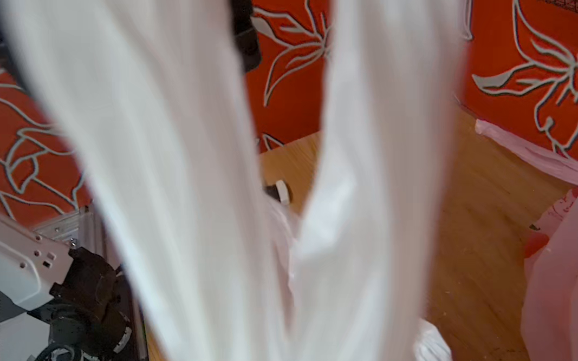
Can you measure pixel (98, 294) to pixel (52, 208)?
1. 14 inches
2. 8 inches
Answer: 1.
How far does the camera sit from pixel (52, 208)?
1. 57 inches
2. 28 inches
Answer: 2.
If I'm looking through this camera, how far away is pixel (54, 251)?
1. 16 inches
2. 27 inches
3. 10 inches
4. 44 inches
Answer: 1.
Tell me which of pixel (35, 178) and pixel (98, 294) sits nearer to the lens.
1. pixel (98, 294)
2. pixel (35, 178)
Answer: 1.
